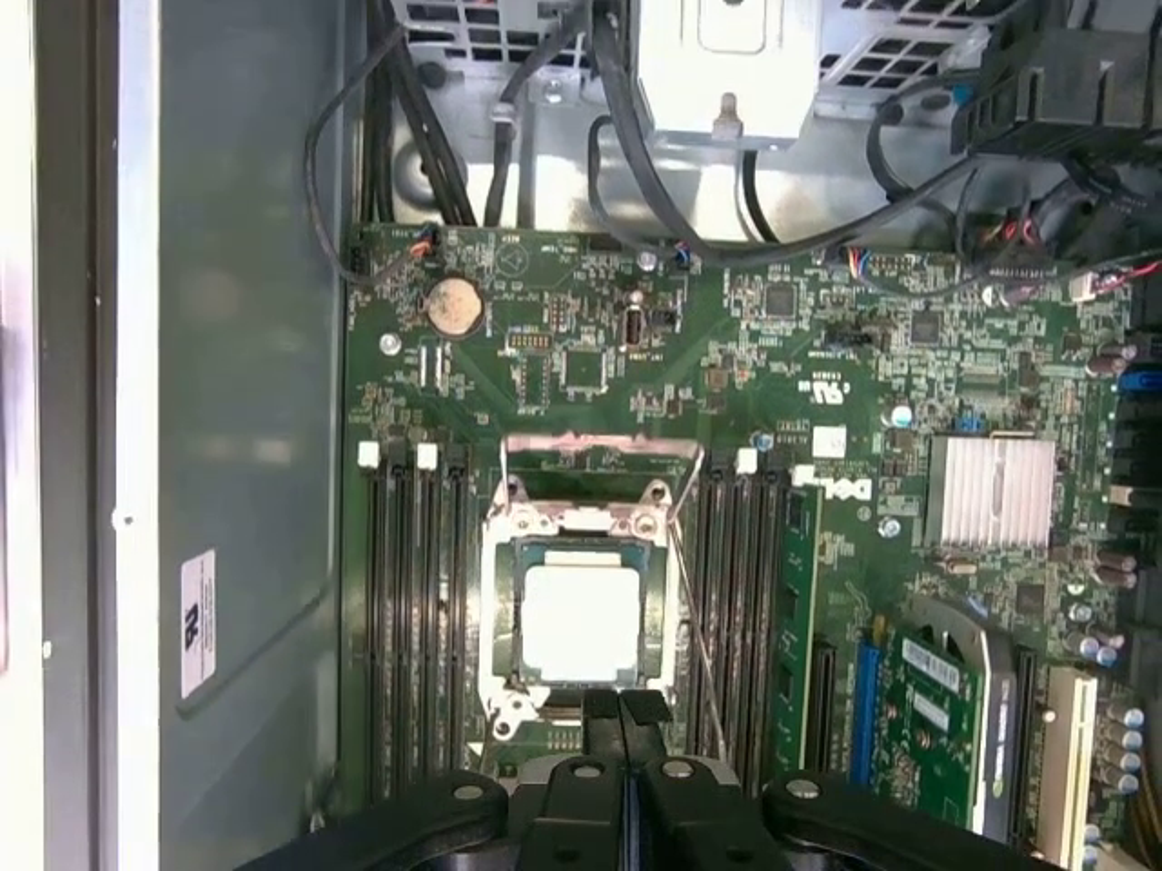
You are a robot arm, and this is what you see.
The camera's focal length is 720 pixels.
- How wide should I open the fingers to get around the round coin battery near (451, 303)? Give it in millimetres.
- I'd estimate 21 mm.
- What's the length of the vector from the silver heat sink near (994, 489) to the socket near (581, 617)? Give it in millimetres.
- Estimated: 166 mm.
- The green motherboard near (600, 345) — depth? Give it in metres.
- 0.273 m.
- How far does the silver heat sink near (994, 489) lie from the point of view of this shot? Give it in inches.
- 10.8 in, roughly.
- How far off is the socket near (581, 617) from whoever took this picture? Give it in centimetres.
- Approximately 27.2 cm.
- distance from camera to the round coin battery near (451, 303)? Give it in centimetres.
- It's roughly 26.3 cm from the lens.
